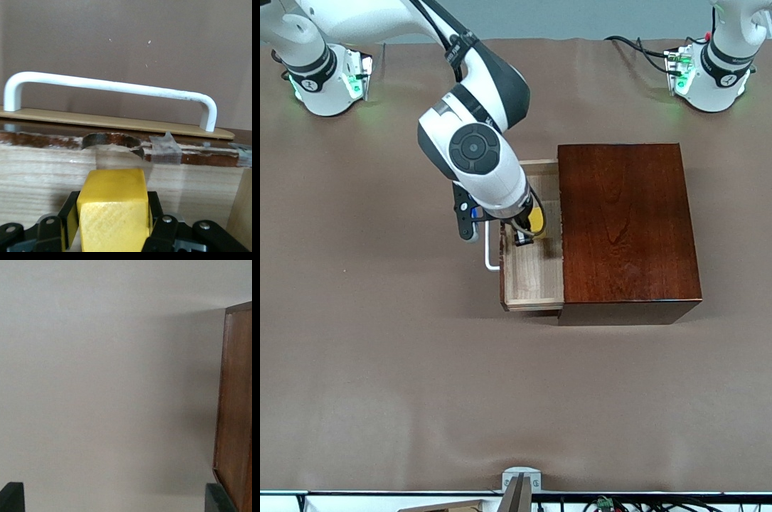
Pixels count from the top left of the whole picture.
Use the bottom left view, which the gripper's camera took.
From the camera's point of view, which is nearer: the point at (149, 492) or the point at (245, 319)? the point at (245, 319)
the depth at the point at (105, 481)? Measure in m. 0.689 m
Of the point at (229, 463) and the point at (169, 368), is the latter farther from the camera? yes
